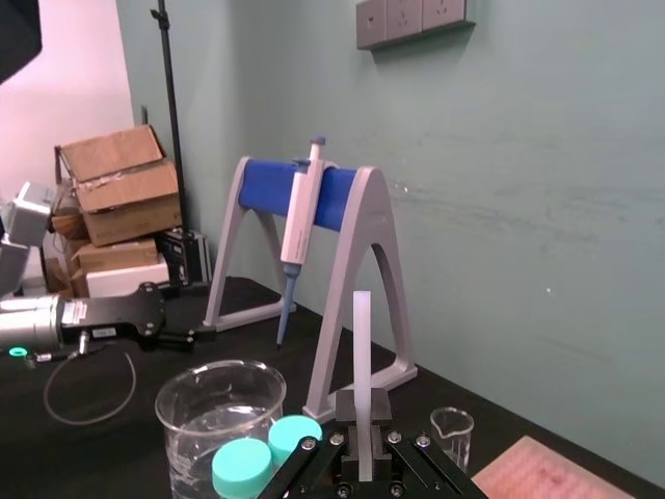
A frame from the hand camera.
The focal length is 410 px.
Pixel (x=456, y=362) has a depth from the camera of 844 mm.
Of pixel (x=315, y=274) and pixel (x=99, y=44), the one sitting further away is pixel (x=99, y=44).
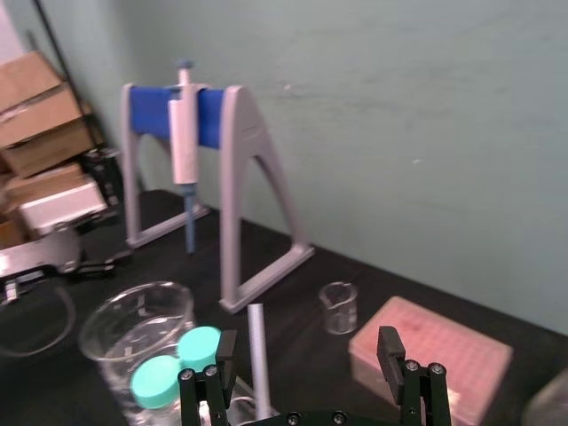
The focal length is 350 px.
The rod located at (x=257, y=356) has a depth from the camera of 220 mm.
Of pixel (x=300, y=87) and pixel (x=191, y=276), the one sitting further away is pixel (x=300, y=87).
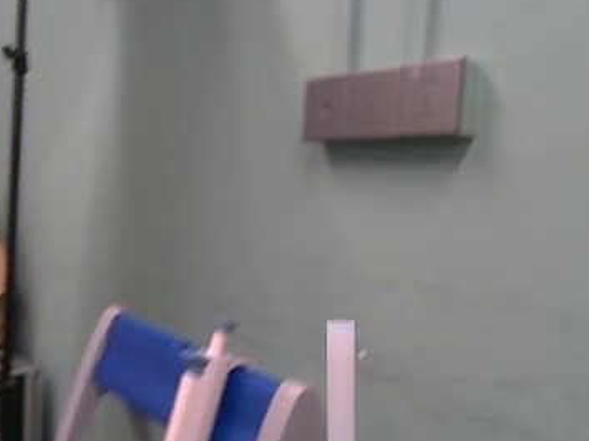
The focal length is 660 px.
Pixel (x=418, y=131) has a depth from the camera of 783 mm.
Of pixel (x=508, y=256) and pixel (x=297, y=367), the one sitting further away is pixel (x=297, y=367).
